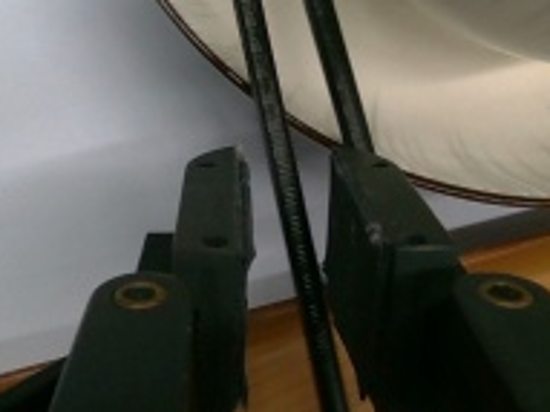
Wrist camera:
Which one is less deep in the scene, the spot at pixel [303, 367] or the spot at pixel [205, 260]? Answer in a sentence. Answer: In the depth comparison of the spot at pixel [303, 367] and the spot at pixel [205, 260], the closer one is the spot at pixel [205, 260].
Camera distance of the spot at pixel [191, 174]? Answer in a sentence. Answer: In this image, the depth of the spot at pixel [191, 174] is roughly 0.095 meters.
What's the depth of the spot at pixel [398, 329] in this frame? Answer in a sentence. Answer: The camera sees the spot at pixel [398, 329] at a depth of 0.077 meters.
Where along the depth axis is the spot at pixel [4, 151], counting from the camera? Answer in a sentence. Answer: The distance from the camera to the spot at pixel [4, 151] is 0.126 meters.
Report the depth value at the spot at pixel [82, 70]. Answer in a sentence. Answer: From where the picture was taken, the spot at pixel [82, 70] is about 0.134 meters away.
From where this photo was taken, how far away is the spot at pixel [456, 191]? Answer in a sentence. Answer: Relative to the camera, the spot at pixel [456, 191] sits at a depth of 0.118 meters.
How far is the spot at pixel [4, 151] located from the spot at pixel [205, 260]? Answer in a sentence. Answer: As the crow flies, the spot at pixel [4, 151] to the spot at pixel [205, 260] is 0.072 meters.
